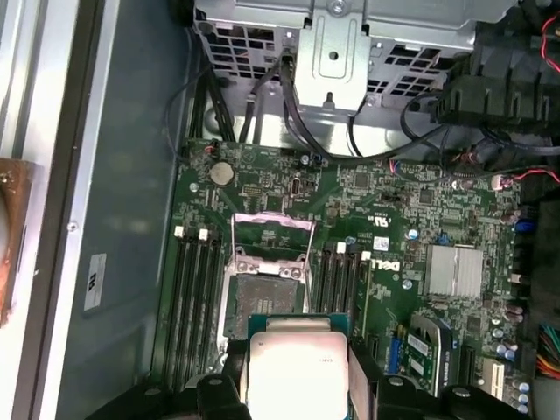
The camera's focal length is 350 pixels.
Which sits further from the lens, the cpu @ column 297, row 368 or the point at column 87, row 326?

the point at column 87, row 326

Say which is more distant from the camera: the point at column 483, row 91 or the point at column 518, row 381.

the point at column 518, row 381

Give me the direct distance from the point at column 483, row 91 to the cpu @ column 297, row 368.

approx. 218mm

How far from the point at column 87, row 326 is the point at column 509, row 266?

approx. 328mm

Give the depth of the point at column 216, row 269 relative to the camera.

approx. 298mm

